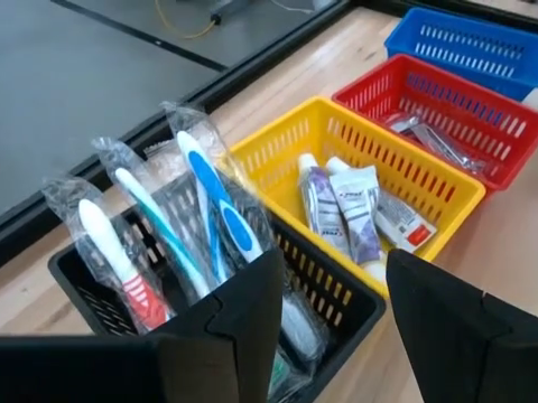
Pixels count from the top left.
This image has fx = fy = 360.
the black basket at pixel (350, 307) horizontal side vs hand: right
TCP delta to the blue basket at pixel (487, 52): right 20.1 centimetres; up 8.0 centimetres; forward 36.0 centimetres
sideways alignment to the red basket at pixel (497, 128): right 16.2 centimetres
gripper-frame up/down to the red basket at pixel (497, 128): up 0.9 centimetres
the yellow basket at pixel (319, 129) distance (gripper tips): 22.1 centimetres
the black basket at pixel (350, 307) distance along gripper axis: 7.8 centimetres
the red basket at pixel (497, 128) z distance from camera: 32.4 centimetres
